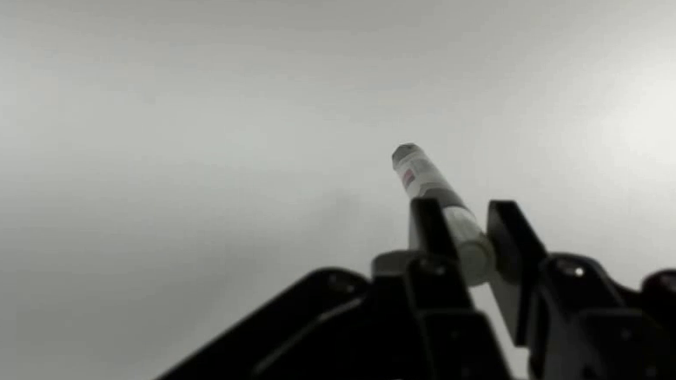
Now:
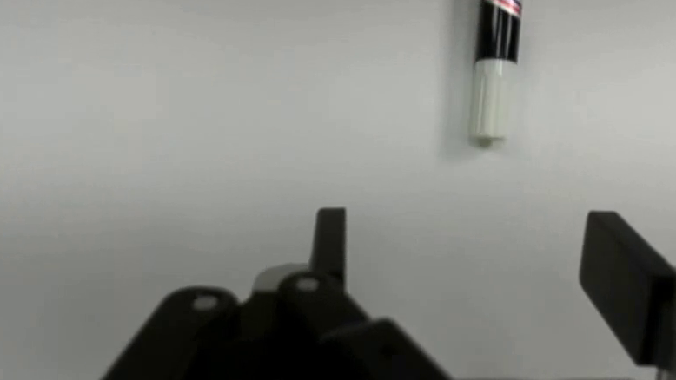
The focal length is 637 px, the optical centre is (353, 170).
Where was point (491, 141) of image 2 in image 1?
hidden
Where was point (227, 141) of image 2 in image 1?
[119, 312]
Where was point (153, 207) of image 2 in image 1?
[50, 366]
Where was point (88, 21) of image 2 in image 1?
[9, 211]
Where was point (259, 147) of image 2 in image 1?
[145, 318]
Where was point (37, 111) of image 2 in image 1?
out of view
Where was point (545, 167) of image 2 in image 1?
hidden
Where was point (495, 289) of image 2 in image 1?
out of view
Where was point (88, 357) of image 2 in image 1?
out of view
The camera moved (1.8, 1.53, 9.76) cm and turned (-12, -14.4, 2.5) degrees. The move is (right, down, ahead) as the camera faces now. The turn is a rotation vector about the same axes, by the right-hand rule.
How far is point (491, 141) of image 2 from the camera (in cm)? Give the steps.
In image 1: hidden, so can't triangulate
Estimated depth ~ 24.0 cm
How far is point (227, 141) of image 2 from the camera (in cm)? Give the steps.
In image 1: (119, 312)
Lens distortion: small
With the camera's turn undone = (119, 312) rotated by (12, 14.4, -2.5) degrees = (295, 178)
Disparity in x = 295 - 227 = 68 px
Pixels from centre = 295 - 353 = -58 px
Depth = (focal length * move right - pixels from centre * move ahead) / disparity = (637 * 1.8 - (-58) * 9.76) / 68 = (1146.6 - (-566.08)) / 68 = 1712.68 / 68 = 25.2 cm
